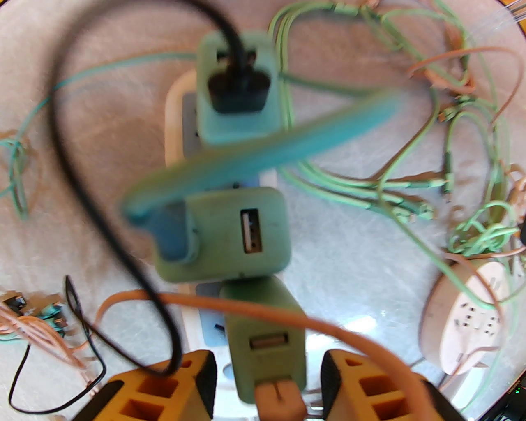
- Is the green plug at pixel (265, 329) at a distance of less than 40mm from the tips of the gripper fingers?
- yes
